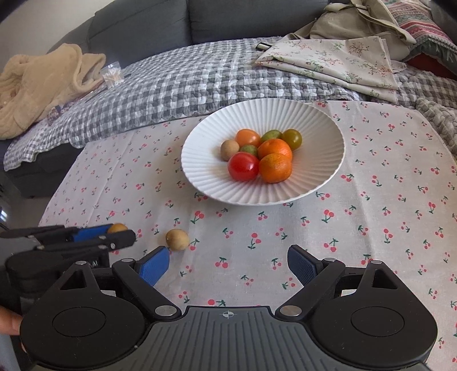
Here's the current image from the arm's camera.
Edge to edge, the red tomato near 243,165 spans 3.7cm.
Measured point to point, the red tomato near 243,165 and the white ribbed plate near 316,161 are 9.1cm apart.
The camera's distance to the cherry-print cloth near 388,206 comes out to 20.9cm.
Depth-wise, of the red tomato near 243,165 and the beige blanket near 76,68, the nearer is the red tomato.
